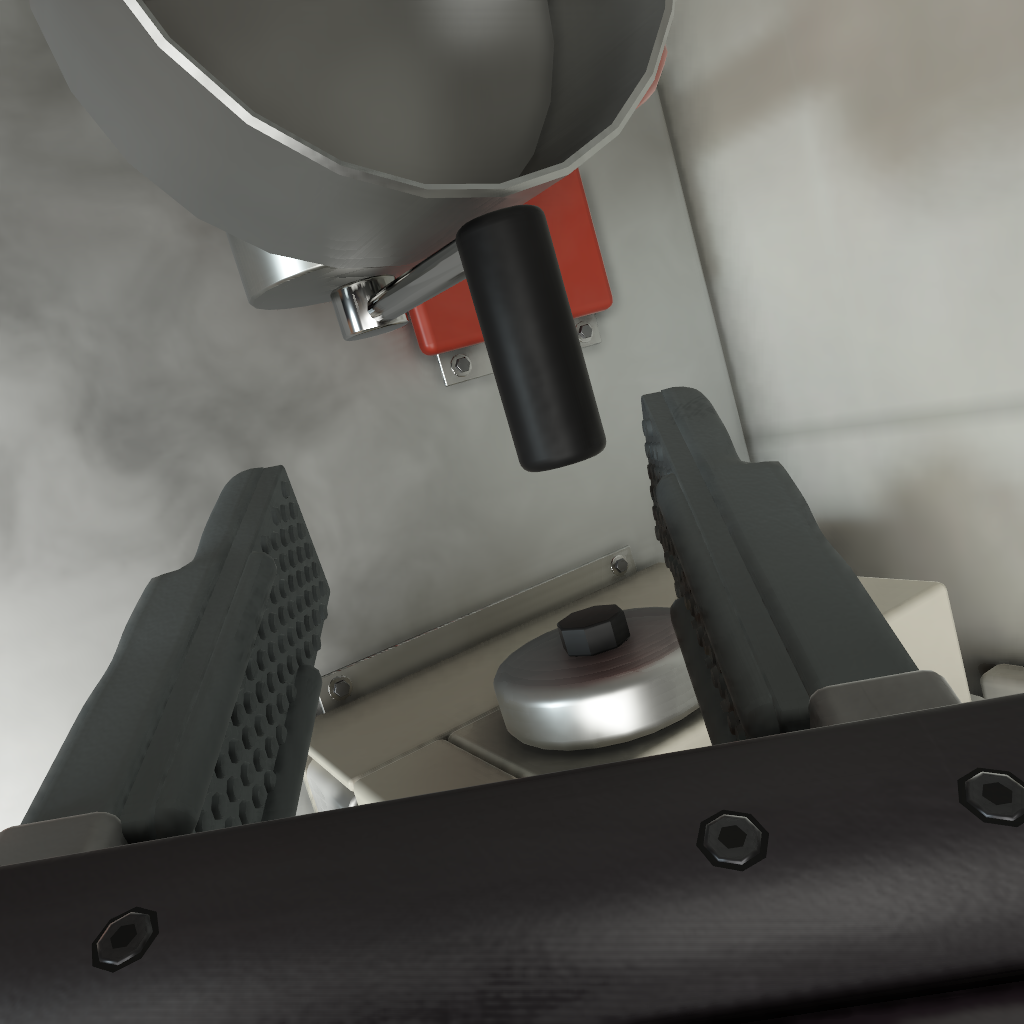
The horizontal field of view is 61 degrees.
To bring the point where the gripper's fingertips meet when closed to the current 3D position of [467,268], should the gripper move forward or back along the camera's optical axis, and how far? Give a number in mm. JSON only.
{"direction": "forward", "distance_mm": 47}

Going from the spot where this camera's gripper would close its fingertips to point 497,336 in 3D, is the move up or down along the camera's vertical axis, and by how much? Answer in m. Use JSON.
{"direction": "up", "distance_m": 0.038}

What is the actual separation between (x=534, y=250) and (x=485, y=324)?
0.020m

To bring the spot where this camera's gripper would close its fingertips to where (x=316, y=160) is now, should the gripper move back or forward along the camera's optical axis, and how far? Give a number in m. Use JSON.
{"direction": "forward", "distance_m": 0.023}

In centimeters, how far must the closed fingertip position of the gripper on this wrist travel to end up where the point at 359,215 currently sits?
8.7

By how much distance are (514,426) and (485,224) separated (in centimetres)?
4.6

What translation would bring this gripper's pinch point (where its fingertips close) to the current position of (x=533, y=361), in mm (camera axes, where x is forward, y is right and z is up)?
(44, 11, 32)

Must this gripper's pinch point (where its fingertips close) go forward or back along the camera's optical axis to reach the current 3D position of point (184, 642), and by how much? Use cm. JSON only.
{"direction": "back", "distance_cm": 4.6}

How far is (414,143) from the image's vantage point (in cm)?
24.8

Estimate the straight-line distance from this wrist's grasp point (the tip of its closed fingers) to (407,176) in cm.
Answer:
13.4

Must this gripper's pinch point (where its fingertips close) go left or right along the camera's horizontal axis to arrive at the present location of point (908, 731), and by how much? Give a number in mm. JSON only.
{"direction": "right", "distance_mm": 35}

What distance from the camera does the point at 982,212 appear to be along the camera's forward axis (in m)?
0.414

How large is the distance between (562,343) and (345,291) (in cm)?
10.2

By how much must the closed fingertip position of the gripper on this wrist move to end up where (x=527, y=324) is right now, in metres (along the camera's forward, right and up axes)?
(0.042, 0.010, 0.040)

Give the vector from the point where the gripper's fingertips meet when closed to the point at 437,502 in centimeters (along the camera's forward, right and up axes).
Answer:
(32.5, -3.5, 0.3)

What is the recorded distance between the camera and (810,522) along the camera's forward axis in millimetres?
105

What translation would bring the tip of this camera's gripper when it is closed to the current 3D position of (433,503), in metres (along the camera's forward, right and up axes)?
(0.324, -0.037, 0.002)

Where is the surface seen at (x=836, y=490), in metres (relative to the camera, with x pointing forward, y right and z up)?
(0.541, 0.203, 0.013)

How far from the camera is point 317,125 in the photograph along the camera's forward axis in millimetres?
234

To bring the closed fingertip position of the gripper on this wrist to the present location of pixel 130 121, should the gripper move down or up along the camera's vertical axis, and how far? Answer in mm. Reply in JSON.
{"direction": "up", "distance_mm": 86}
